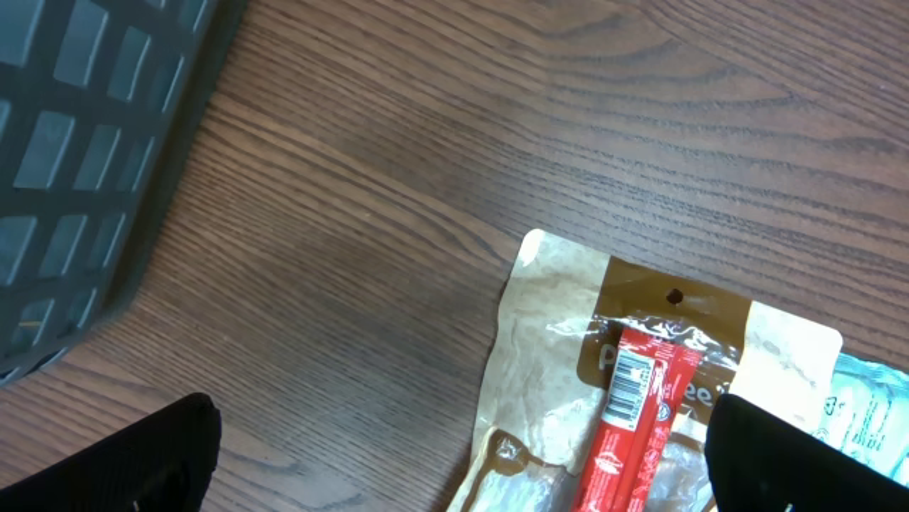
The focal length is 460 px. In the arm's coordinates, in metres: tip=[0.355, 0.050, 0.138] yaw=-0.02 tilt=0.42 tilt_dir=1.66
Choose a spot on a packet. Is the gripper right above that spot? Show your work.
Packet: at (583, 296)
Spot straight below the gripper: (468, 310)
Error right in the image ≈ 0.059 m
Error up in the image ≈ 0.007 m
Image right, in the arm's axes = (cos(yaw), sin(yaw)) = (cos(-0.02), sin(-0.02)) = (1.000, -0.020)
Image up, in the arm's axes = (-sin(yaw), cos(yaw)) = (0.020, 1.000)
Move = error right · image right + error up · image up = 0.059 · (1.000, -0.020) + 0.007 · (0.020, 1.000) = (0.059, 0.006) m
Goal = tip + move = (0.355, 0.050) + (0.059, 0.006) = (0.414, 0.056) m
Length of the move = √(0.059² + 0.006²) = 0.059 m
Lined up (within 0.02 m)? 0.059 ≥ 0.02, so no
